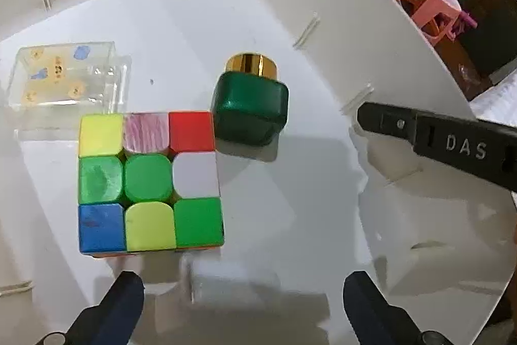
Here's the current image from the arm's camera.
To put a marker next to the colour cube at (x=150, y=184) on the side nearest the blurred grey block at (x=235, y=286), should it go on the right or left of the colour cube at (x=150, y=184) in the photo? right
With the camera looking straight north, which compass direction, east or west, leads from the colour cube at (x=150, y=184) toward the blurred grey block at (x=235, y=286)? east
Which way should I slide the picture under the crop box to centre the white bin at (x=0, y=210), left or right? right
